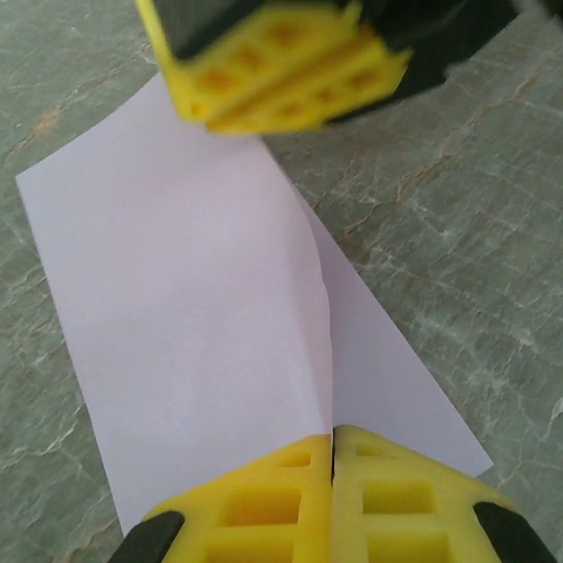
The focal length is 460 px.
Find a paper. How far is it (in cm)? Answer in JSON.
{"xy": [194, 287], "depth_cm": 16.5}
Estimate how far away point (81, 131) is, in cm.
21.8
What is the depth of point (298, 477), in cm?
7.2
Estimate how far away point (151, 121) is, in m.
0.21
